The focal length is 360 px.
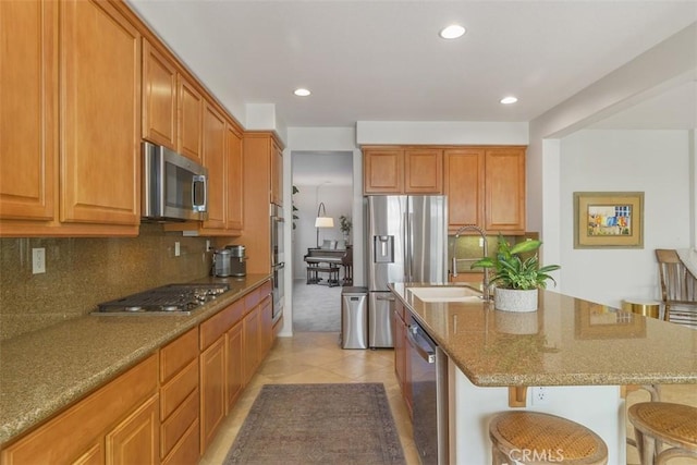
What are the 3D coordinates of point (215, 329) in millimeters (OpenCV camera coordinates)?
(-776, 564, 2090)

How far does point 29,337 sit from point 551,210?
4.43 m

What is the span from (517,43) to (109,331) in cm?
296

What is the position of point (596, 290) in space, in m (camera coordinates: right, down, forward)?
(3.08, 0.72, 4.47)

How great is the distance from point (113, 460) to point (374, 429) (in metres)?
1.62

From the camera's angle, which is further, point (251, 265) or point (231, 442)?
point (251, 265)

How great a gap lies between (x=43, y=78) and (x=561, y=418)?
217 cm

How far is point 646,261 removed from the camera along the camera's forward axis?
4469mm

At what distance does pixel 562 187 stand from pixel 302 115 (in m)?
3.33

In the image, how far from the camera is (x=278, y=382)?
3.13 m

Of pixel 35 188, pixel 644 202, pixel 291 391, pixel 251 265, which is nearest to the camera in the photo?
pixel 35 188

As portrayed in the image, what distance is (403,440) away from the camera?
7.40 ft

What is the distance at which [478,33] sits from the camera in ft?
7.79

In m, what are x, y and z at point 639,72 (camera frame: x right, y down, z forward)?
(2.18, -1.20, 2.69)

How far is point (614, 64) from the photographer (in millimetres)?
2826

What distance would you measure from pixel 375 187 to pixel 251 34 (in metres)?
2.26

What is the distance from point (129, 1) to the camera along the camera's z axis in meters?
1.67

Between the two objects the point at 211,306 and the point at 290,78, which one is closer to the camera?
the point at 211,306

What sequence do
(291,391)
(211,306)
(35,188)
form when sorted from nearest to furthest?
(35,188)
(211,306)
(291,391)

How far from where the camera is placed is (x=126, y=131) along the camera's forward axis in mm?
1688

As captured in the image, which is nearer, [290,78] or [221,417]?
[221,417]

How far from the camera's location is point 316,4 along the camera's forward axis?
6.83 ft

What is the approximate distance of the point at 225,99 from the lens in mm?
3117
